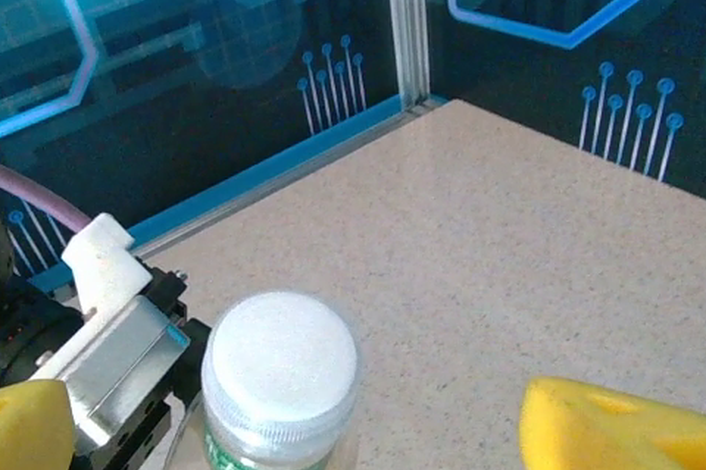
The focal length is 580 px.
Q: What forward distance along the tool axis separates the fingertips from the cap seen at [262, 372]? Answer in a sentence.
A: Only counting the approach direction, the cap seen at [262, 372] is forward of the fingertip plane by 1.5 in.
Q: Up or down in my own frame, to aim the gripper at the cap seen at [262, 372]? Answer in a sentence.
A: To aim directly at the cap seen at [262, 372], the end effector must shift, in its own frame, down.
